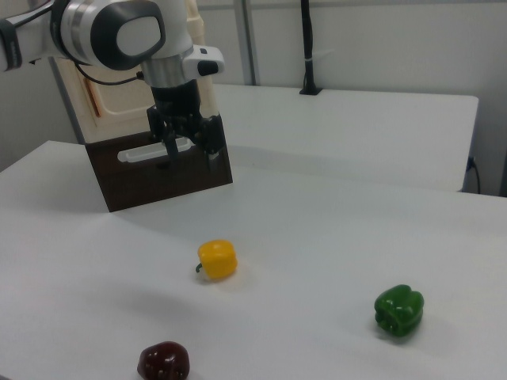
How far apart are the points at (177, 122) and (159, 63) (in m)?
0.124
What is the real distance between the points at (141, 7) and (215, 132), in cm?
23.1
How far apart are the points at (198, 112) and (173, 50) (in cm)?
11.9
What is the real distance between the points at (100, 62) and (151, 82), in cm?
11.4
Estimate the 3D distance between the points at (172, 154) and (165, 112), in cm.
12.6
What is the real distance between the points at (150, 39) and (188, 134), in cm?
19.6
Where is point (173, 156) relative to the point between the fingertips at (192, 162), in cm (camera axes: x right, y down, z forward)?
-3.9, -1.3, 1.6
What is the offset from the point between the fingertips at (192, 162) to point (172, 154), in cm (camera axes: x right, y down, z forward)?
-4.0, -1.5, 1.3
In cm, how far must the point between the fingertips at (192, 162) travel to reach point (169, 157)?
4.7
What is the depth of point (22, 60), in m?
0.661
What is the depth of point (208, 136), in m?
0.799
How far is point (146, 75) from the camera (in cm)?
75.4
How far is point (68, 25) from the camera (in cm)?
65.2
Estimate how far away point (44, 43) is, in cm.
68.3
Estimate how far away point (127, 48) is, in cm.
64.3
